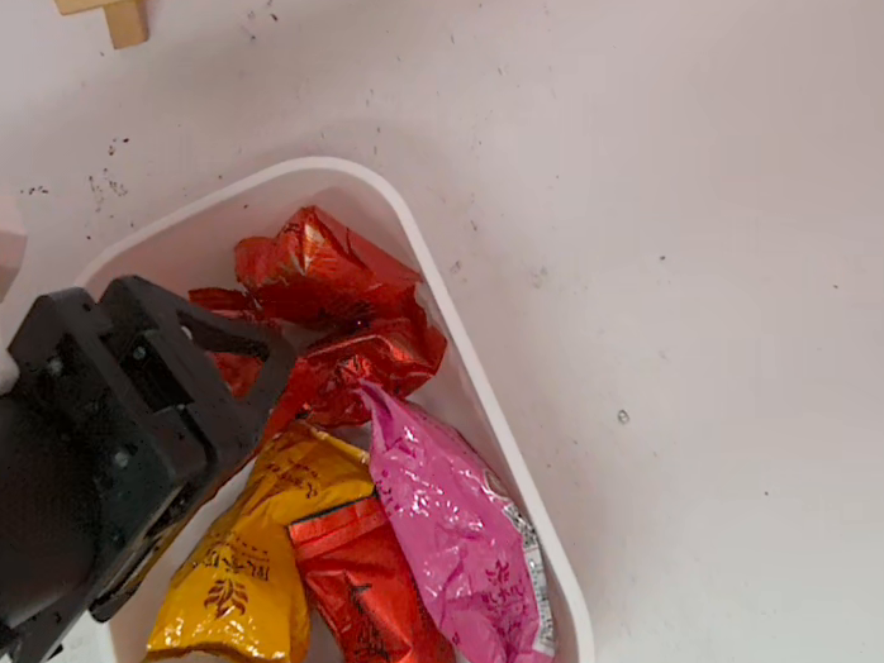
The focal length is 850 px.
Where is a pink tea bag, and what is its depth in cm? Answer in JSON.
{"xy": [465, 534], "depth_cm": 32.8}
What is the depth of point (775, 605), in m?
0.342
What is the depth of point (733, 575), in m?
0.348
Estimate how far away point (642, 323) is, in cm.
39.4
